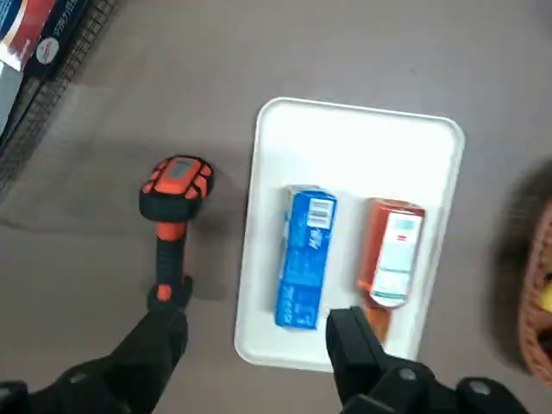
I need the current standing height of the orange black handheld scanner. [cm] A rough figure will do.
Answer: 10 centimeters
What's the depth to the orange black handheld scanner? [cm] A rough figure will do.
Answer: 36 centimeters
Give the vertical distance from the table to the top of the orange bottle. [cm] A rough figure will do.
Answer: 6 centimeters
